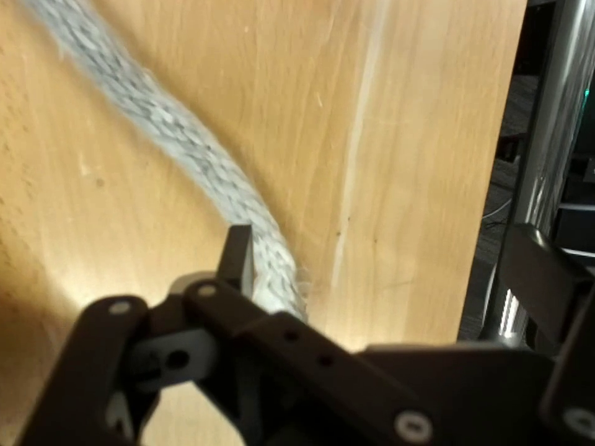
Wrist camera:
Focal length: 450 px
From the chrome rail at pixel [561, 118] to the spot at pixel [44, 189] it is 26.8 centimeters.
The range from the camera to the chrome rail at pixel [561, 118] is 25.6 centimeters.
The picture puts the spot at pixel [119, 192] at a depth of 19.3 centimeters.
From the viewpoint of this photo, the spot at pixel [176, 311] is 11.2 centimeters away.
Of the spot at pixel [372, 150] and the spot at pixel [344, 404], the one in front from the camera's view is the spot at pixel [344, 404].
